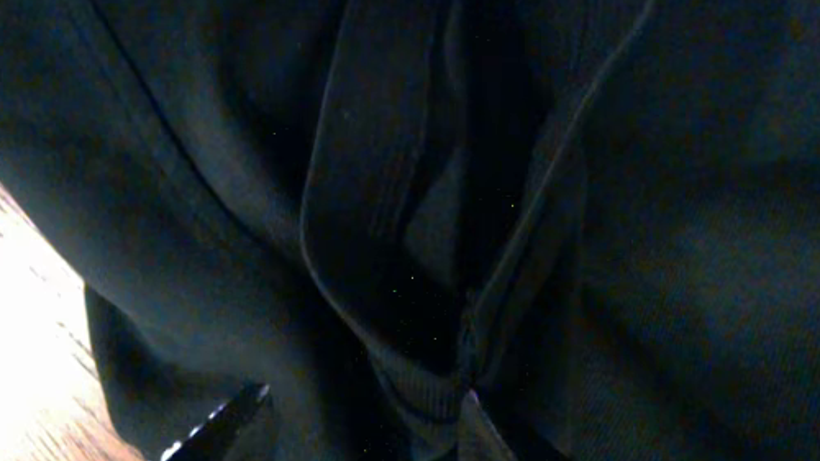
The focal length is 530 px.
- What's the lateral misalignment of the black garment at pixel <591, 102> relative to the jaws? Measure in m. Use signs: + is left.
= -0.055
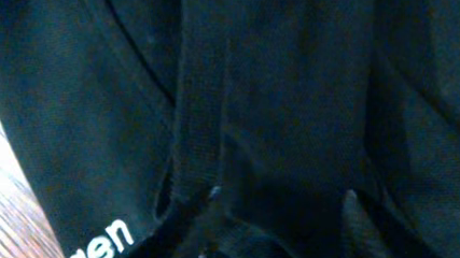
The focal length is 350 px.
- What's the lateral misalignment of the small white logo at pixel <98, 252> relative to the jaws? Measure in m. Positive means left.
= +0.062
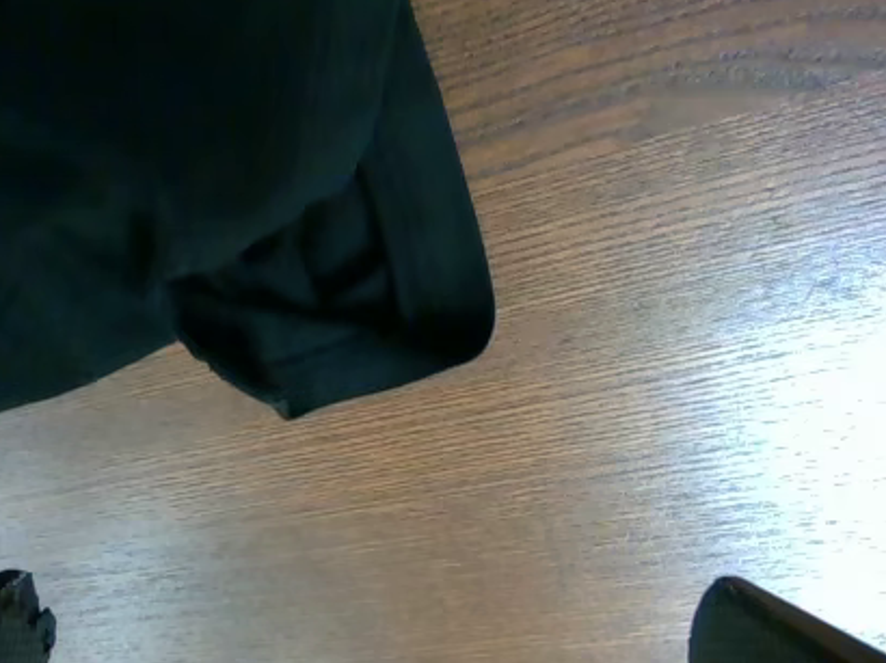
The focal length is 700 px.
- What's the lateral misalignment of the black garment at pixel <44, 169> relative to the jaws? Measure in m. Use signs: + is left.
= +0.097
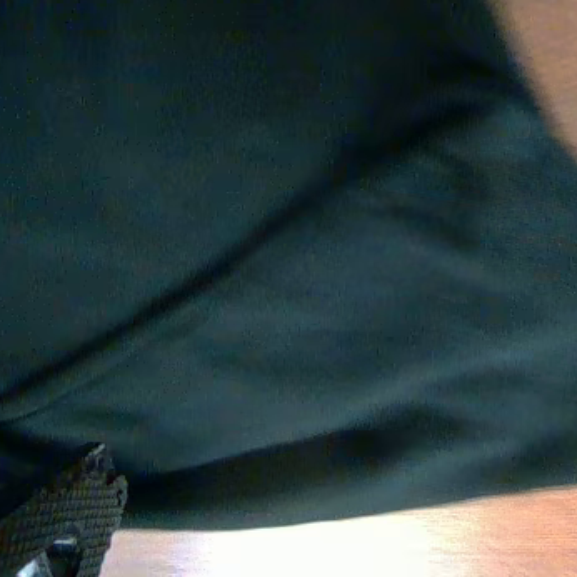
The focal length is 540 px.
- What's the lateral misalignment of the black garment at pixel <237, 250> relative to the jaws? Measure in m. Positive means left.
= +0.046
